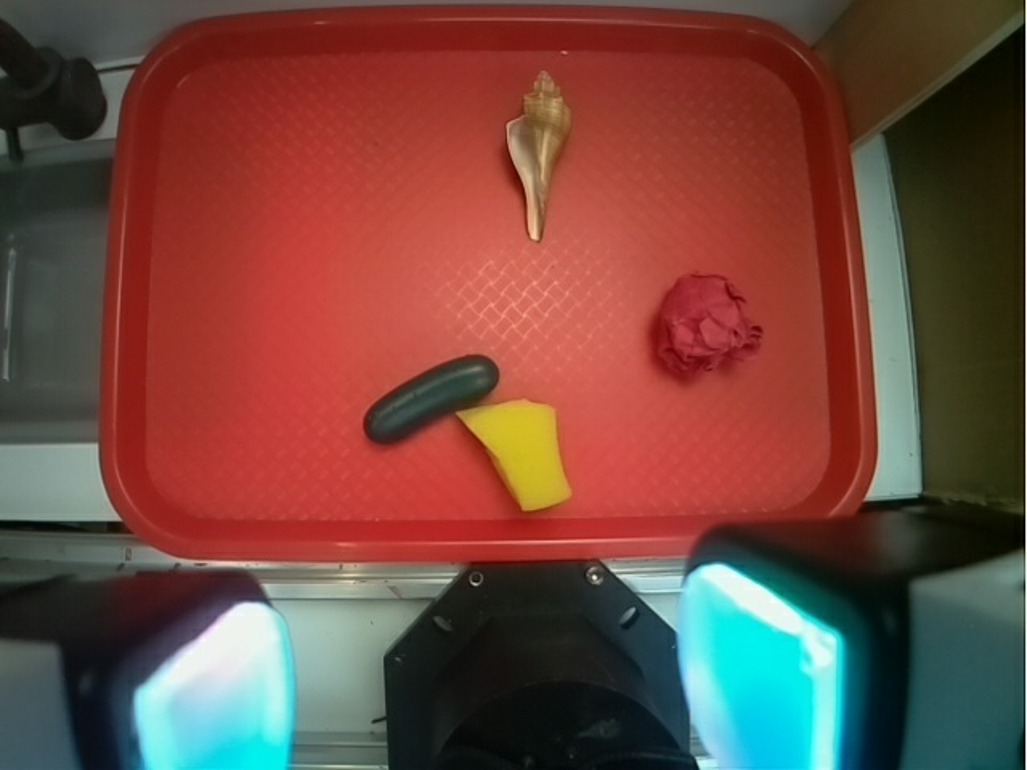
> I'm about to grab the pickle. How wide is it? Reply in plain English.
2.3 cm or so.
> Give an estimate of the overall length of the pickle. Reply in plain English.
About 7.1 cm.
> Where along the depth axis is the sponge, counting from the camera? Reply in plain English.
That's 24.4 cm.
> What distance is the pickle from the camera at? Reply in plain English.
25.5 cm from the camera.
